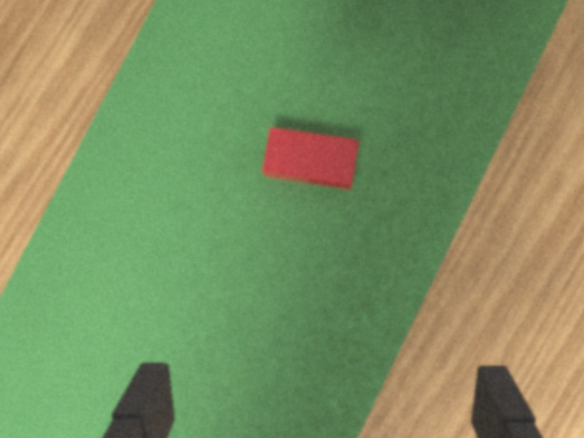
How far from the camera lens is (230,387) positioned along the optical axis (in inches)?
14.54

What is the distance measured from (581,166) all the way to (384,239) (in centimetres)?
14.4

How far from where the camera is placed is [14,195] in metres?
0.41

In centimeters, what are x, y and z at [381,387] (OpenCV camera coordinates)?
(6.1, 11.5, 35.8)

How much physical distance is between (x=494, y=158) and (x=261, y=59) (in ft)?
0.60

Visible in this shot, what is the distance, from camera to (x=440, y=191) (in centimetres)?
37.4

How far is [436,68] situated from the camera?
38.8 centimetres

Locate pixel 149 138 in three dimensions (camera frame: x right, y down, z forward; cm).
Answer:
(-10.4, -5.8, 40.4)

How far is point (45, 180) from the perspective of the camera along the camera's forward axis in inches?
16.09

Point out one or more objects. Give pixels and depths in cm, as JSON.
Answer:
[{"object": "block", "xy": [310, 158], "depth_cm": 36.9}]

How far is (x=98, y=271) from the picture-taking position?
0.39 metres

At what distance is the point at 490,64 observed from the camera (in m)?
0.38

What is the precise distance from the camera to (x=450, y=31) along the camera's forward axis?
391mm
